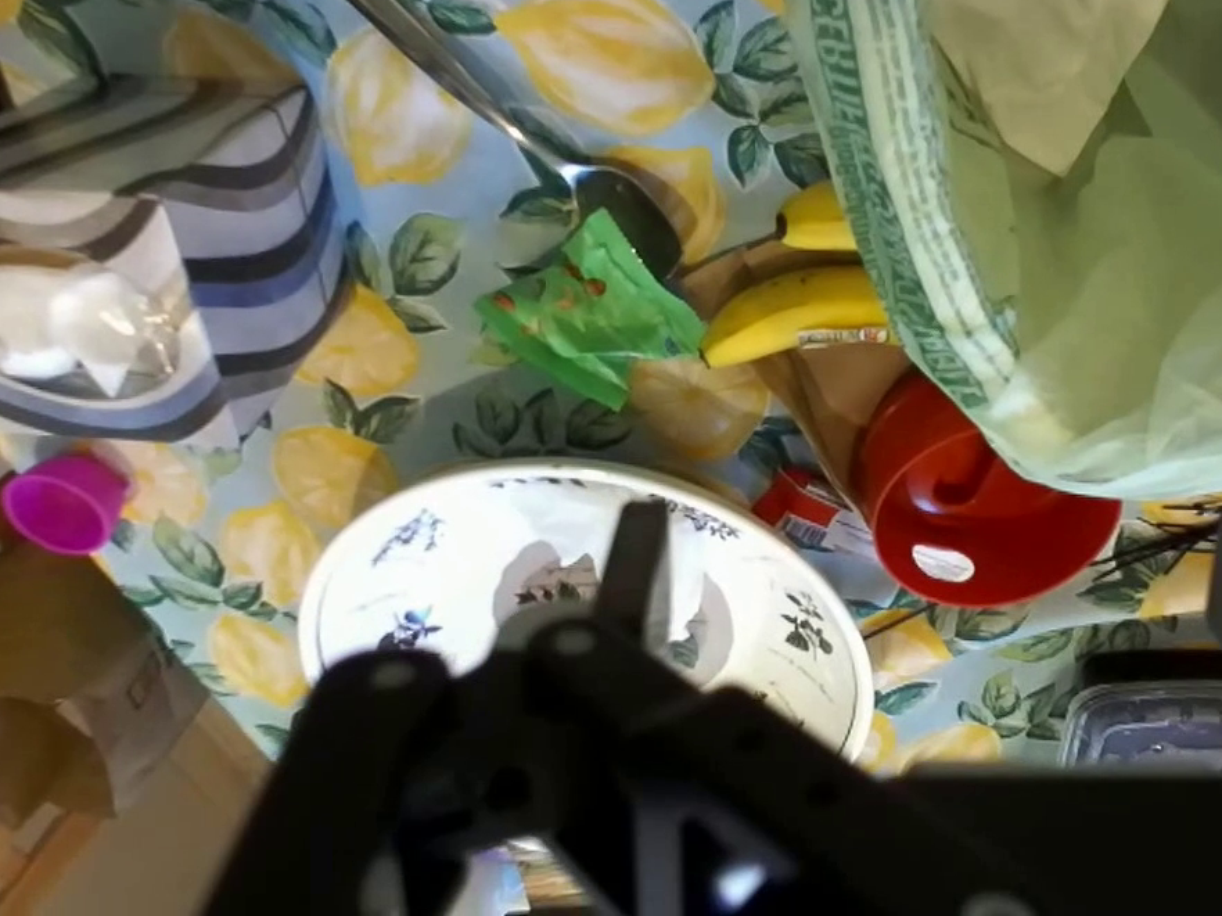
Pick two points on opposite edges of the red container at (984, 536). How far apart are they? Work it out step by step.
True span ≈ 12.8 cm
Opposite edges: (860, 446), (1066, 580)
Span in the image = √((1066 − 860)² + (580 − 446)²) = 246 px
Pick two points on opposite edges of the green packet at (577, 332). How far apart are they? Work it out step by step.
True span ≈ 7.4 cm
Opposite edges: (534, 365), (653, 276)
Span in the image = √((653 − 534)² + (365 − 276)²) = 149 px
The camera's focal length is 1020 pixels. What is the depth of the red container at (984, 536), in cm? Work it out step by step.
Distance from the camera = focal length × true span / span in the image = 1020 × 12.8 / 246 = 53.1 cm
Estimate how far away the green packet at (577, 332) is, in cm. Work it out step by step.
Distance from the camera = focal length × true span / span in the image = 1020 × 7.4 / 149 = 50.7 cm
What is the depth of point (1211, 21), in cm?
37.9
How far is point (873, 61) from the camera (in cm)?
23.7
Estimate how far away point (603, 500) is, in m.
0.550
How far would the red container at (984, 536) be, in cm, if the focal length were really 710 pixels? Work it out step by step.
Distance from the camera = focal length × true span / span in the image = 710 × 12.8 / 246 = 36.9 cm
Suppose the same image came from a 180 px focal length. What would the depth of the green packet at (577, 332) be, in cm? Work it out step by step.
Distance from the camera = focal length × true span / span in the image = 180 × 7.4 / 149 = 8.9 cm
